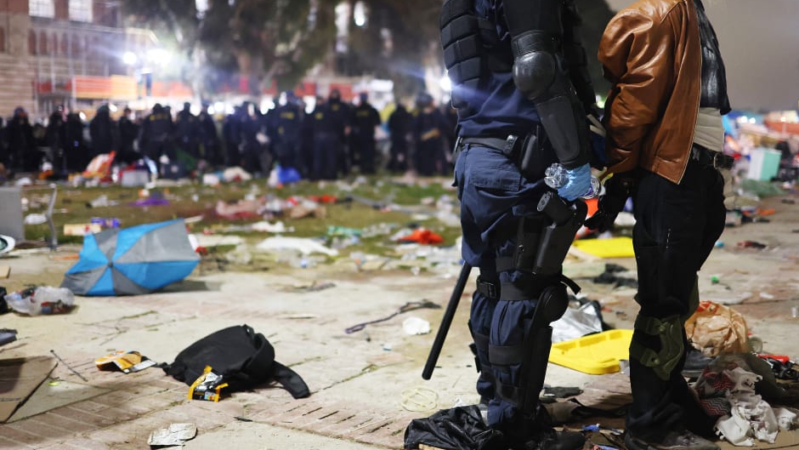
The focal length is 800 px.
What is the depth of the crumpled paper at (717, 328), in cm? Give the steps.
Edge pixels: (685, 328), (749, 328)
Physical span ≈ 31.3 cm
Apparent span = 749 - 685 = 64 px
Distance from the camera = focal length × physical span / apparent span = 800 × 31.3 / 64 = 391.2 cm
